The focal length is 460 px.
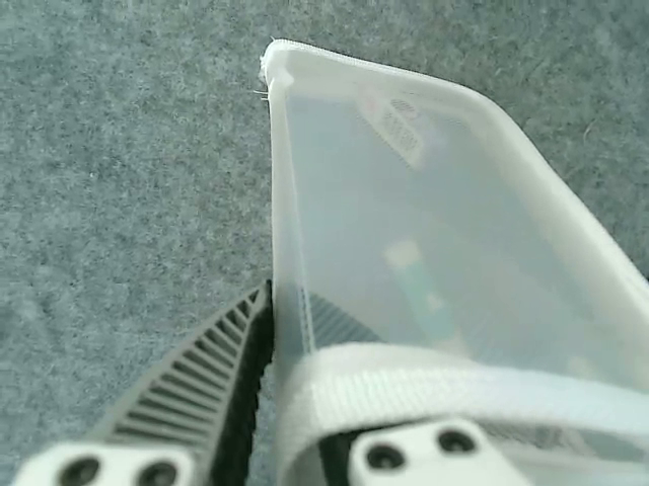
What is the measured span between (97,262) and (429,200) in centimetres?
17.0

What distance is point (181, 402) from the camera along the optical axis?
8.5 cm

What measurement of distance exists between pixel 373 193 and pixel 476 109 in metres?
0.079

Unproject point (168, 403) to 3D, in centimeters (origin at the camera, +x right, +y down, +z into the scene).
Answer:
(-2.8, 2.9, 8.4)

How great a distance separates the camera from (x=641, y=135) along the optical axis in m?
0.261

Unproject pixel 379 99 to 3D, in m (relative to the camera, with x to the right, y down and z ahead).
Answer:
(0.030, -0.078, 0.242)

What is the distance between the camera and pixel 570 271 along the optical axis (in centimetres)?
23.4

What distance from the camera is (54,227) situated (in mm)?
226

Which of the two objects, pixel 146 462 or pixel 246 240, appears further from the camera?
pixel 246 240

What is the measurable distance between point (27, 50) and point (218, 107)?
9.3 cm

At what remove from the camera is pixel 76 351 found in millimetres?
230

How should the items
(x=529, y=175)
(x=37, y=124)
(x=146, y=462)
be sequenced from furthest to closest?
(x=529, y=175)
(x=37, y=124)
(x=146, y=462)

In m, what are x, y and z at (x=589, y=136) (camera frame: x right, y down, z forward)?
(0.149, -0.062, 0.257)

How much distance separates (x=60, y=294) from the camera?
0.748 ft

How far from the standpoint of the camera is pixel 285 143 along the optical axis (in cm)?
23.3

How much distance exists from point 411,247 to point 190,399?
0.153 meters

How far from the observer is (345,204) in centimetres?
22.2

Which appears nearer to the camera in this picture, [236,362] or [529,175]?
[236,362]

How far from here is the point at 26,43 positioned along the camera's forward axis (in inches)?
8.64

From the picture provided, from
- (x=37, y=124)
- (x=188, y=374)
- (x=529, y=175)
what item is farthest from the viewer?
(x=529, y=175)

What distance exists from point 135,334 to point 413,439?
199 mm

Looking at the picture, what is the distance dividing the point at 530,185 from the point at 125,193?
0.214m
